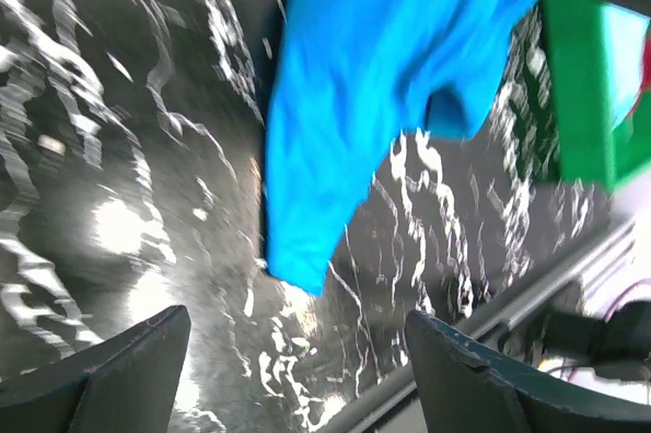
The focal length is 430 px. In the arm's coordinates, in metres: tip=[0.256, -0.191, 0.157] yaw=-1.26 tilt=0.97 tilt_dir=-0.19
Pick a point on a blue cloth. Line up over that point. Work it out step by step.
Blue cloth: pixel (372, 68)
Going straight down, the gripper lands at: (165, 282)
Error right in the picture ≈ 0.111 m
Error up in the picture ≈ 0.138 m
Picture right, in the arm's axes = (cos(yaw), sin(yaw)) = (cos(-1.26), sin(-1.26)) = (0.306, -0.952)
Picture up, in the arm's axes = (-sin(yaw), cos(yaw)) = (0.952, 0.306)
Move = error right × picture right + error up × picture up = 0.111 × (0.306, -0.952) + 0.138 × (0.952, 0.306) = (0.165, -0.063) m
New position = tip + move = (0.256, -0.191) + (0.165, -0.063) = (0.421, -0.254) m
Length of the move = √(0.165² + (-0.063)²) = 0.177 m
Already lined up (within 0.02 m)? 0.177 ≥ 0.02, so no
